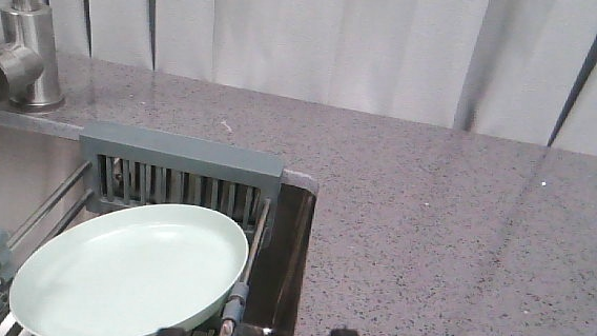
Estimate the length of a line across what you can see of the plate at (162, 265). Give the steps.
True size: about 17.7 cm
Edges: (17, 321), (243, 235)
Size in the image = sqrt((243 - 17)^2 + (321 - 235)^2) = 242 px
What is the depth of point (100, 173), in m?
0.51
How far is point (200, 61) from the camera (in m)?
0.63
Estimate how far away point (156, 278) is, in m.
0.42
